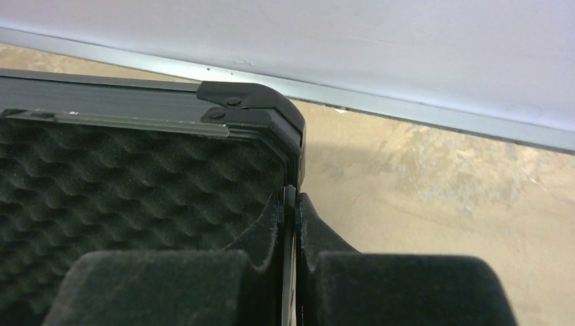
- Kindly provide the distance between the spot at pixel (375, 231) and the spot at pixel (524, 219). (Unit: mm) Roughly is fine.
- 151 mm
- Check which of the spot at pixel (249, 128) and the spot at pixel (524, 219) is farther from the camera.
- the spot at pixel (524, 219)
- Quick one: the spot at pixel (39, 30) nearer the lens than the spot at pixel (68, 158)?
- no
- Camera distance of the spot at pixel (491, 298) in mm? Roughly is fine.
- 31 mm
- Work out how far the spot at pixel (39, 30) is from the spot at pixel (491, 298). (Unit: mm) Roughly is fine.
- 493 mm
- i need the depth for the spot at pixel (375, 231)
(Unit: mm) Roughly is fine.
- 296 mm
- Does the spot at pixel (30, 31) lie beyond 620 mm of the camera?
- no
